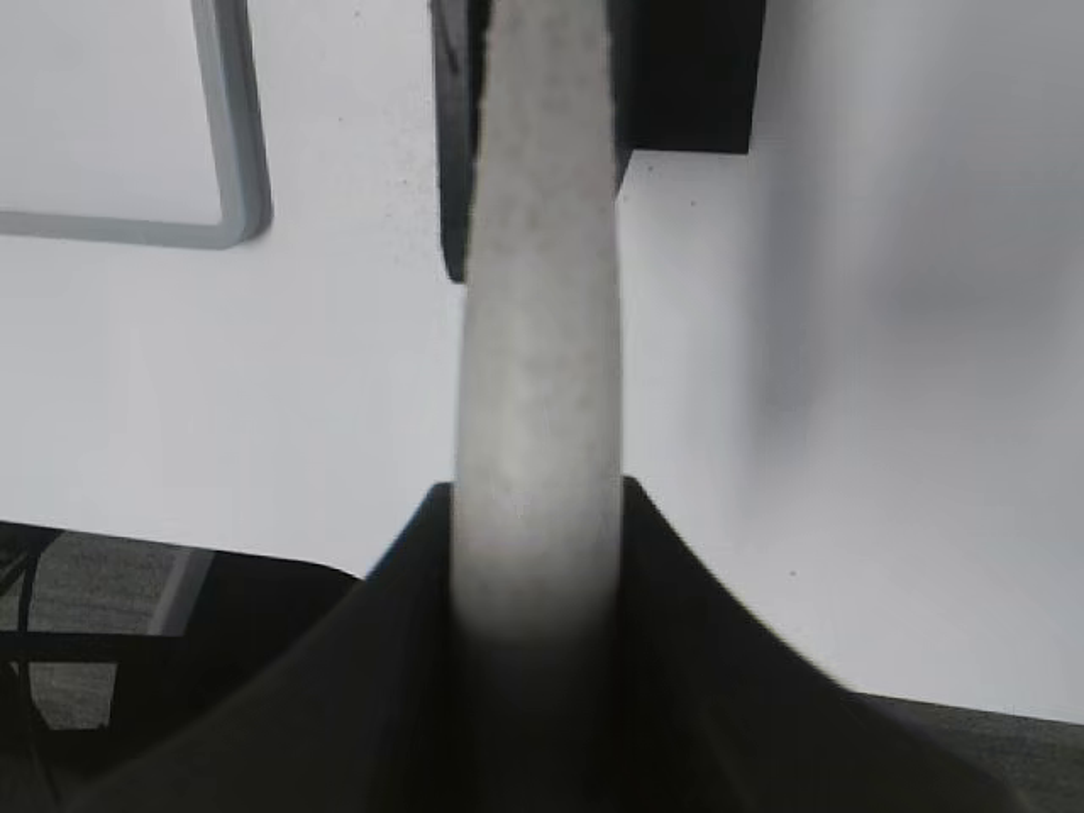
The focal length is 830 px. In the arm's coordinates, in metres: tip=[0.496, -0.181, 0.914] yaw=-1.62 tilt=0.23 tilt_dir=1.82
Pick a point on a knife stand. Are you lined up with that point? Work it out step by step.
Knife stand: pixel (686, 77)
Where the gripper would land: (537, 549)
Error right in the picture ≈ 0.012 m
Error up in the picture ≈ 0.047 m
Picture right, in the arm's axes = (cos(yaw), sin(yaw)) = (cos(-1.62), sin(-1.62)) = (-0.049, -0.999)
Picture up, in the arm's axes = (-sin(yaw), cos(yaw)) = (0.999, -0.049)
Move = error right × picture right + error up × picture up = 0.012 × (-0.049, -0.999) + 0.047 × (0.999, -0.049) = (0.046, -0.014) m
New position = tip + move = (0.496, -0.181) + (0.046, -0.014) = (0.542, -0.195) m
Distance to move = √(0.046² + (-0.014)²) = 0.048 m
Lined up (within 0.02 m)? 0.048 ≥ 0.02, so no
